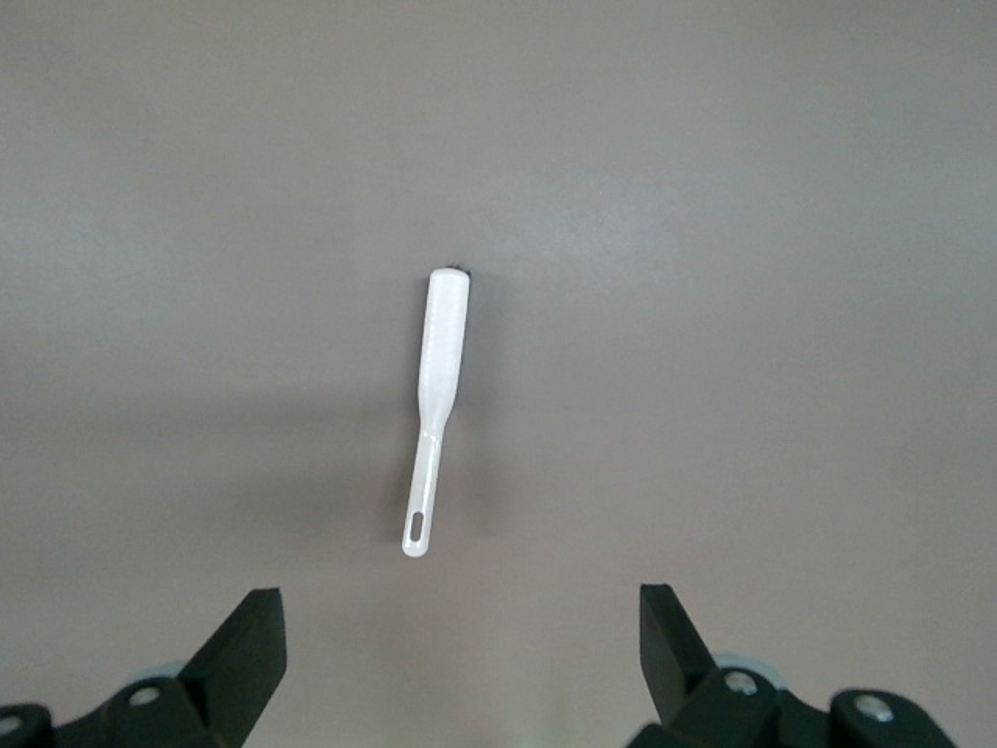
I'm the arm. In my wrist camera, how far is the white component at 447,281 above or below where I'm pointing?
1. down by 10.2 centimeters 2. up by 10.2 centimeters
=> 2. up by 10.2 centimeters
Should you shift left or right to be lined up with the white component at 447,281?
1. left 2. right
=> 1. left
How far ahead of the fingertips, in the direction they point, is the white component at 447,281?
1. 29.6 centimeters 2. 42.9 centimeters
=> 2. 42.9 centimeters
